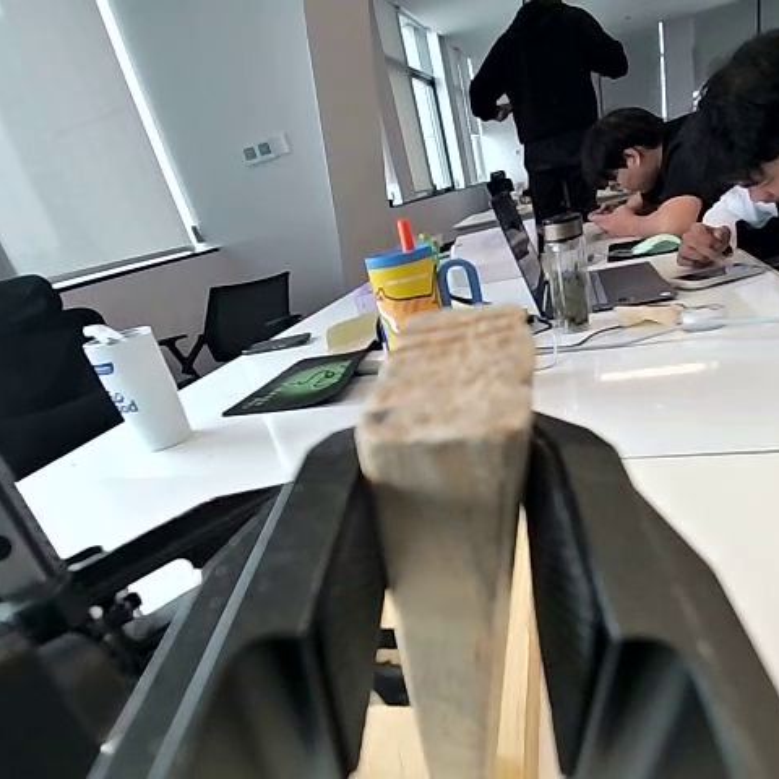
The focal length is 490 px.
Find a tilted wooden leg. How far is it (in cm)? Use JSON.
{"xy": [447, 473], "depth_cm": 7.2}
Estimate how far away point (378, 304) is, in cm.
60.9
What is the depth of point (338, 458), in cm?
7.5
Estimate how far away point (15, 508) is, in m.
0.154
